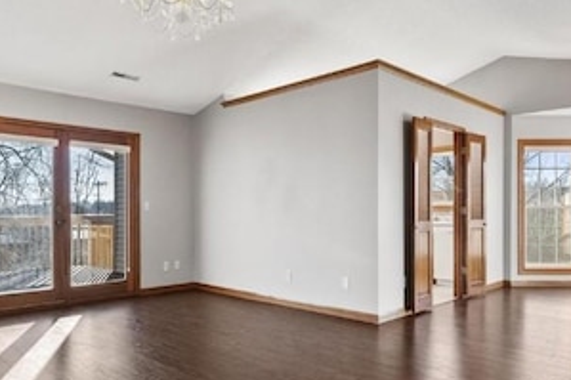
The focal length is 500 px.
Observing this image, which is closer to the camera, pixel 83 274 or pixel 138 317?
pixel 138 317

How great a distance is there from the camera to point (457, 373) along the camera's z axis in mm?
3390

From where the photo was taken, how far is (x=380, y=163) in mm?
5074

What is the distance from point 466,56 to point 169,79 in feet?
12.7

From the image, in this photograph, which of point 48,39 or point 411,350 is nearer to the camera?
point 411,350

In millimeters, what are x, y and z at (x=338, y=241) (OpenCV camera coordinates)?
(556, 557, 5308)

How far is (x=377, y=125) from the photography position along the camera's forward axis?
5.06 meters

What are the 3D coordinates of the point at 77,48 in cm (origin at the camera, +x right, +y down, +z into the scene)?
(-208, -139, 502)

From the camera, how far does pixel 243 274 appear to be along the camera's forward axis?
6.37m

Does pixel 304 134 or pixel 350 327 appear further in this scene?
pixel 304 134

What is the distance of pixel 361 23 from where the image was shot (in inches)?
207

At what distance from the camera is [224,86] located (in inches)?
255

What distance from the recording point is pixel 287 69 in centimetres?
613

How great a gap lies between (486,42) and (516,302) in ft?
10.3

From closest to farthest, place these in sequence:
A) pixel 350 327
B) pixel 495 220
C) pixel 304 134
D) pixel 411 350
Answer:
1. pixel 411 350
2. pixel 350 327
3. pixel 304 134
4. pixel 495 220

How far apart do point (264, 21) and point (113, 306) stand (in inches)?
142

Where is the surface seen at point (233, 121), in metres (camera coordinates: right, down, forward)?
(-0.69, -0.89, 6.66)

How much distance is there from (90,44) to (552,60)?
5784 mm

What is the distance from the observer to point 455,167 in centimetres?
643

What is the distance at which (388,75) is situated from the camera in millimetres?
5260

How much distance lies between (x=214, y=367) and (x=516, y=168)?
18.7ft

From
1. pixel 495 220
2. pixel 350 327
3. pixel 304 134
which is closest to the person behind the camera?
pixel 350 327

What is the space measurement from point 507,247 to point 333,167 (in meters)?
3.47
